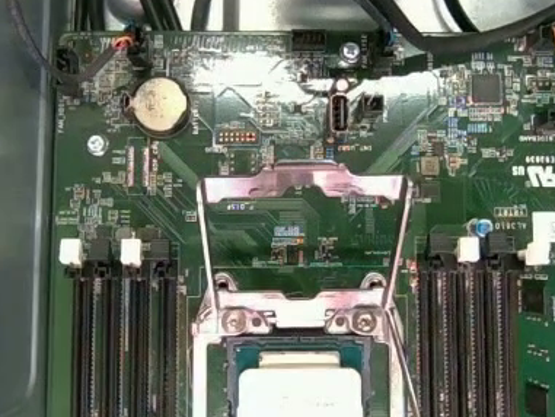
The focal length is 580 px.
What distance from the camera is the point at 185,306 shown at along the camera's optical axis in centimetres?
20.9

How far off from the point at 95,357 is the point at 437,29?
0.184 metres

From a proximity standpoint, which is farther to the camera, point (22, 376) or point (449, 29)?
point (449, 29)

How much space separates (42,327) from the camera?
20.5cm

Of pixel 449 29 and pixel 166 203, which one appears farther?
pixel 449 29

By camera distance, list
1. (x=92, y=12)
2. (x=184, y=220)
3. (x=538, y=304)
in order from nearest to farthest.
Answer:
(x=538, y=304)
(x=184, y=220)
(x=92, y=12)

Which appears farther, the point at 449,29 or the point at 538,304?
the point at 449,29

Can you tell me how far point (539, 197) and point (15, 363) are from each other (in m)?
0.194

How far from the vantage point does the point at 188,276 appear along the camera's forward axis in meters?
0.211

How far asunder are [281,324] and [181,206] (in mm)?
57

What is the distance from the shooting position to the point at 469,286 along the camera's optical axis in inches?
8.20

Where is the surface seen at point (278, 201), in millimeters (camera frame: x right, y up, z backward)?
(1, 2, -213)

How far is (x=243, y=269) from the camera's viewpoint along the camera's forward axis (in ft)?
0.695

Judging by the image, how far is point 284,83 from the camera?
0.719ft

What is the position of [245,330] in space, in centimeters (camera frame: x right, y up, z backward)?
(-1.1, -4.3, -20.5)

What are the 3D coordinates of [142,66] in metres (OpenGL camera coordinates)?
(-0.051, 0.053, -0.217)

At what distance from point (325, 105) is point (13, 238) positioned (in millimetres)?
119

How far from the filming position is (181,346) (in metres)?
0.207

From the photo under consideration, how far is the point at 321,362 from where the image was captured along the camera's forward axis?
0.202 m

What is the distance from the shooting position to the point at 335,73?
0.722 feet

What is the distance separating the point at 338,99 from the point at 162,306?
0.097 m

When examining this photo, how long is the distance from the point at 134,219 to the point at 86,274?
26 mm

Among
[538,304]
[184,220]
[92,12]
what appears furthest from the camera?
[92,12]
